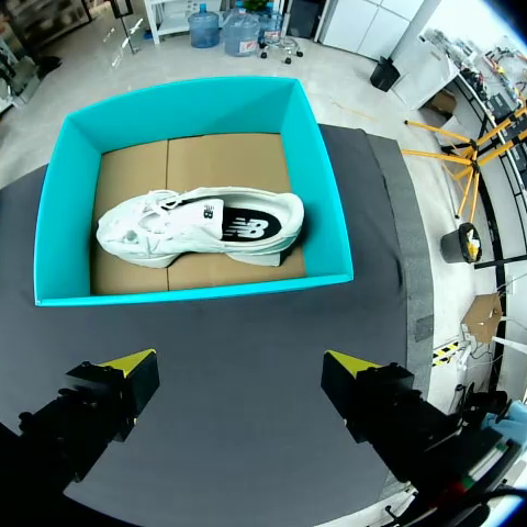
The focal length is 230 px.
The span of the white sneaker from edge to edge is 0.077 metres.
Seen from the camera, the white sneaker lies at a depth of 0.252 metres.
